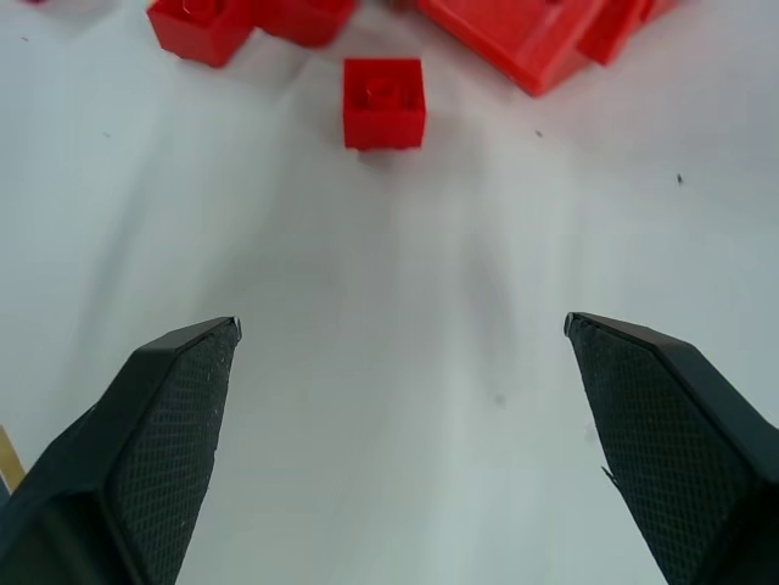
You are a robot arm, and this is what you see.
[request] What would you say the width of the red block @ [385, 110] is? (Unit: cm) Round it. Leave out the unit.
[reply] 3
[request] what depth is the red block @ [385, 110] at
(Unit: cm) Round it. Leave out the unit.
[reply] 18
